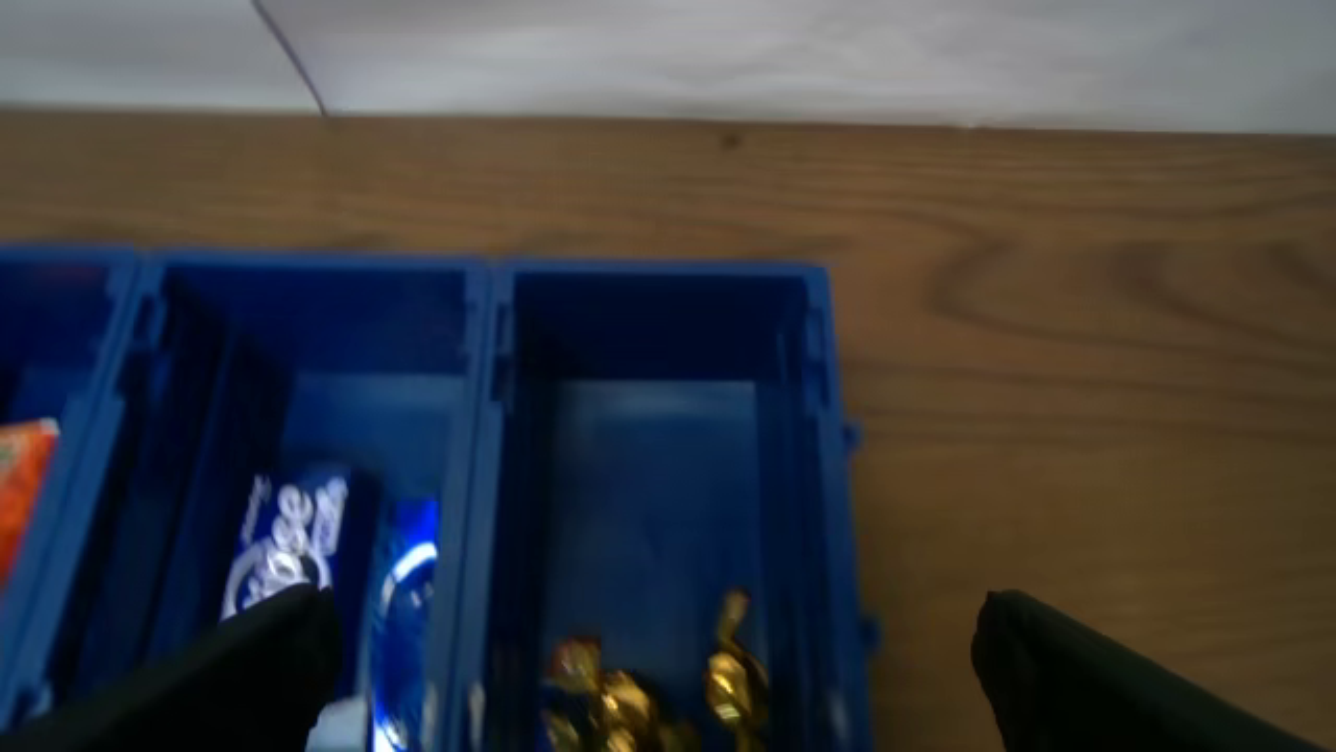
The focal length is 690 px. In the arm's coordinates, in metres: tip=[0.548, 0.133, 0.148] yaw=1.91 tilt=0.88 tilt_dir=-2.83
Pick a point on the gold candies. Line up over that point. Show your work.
Gold candies: at (637, 686)
Spot straight below the gripper: (646, 629)
Error right in the picture ≈ -0.002 m
Error up in the picture ≈ -0.018 m
Picture right, in the arm's axes = (cos(yaw), sin(yaw)) = (cos(1.91), sin(1.91)) = (-0.333, 0.943)
Picture up, in the arm's axes = (-sin(yaw), cos(yaw)) = (-0.943, -0.333)
Move = error right × picture right + error up × picture up = -0.002 × (-0.333, 0.943) + (-0.018) × (-0.943, -0.333) = (0.018, 0.004) m
New position = tip + move = (0.548, 0.133) + (0.018, 0.004) = (0.566, 0.137) m
Length of the move = √(0.018² + 0.004²) = 0.018 m
Lined up before the move (within 0.02 m)? 0.018 < 0.02, so yes
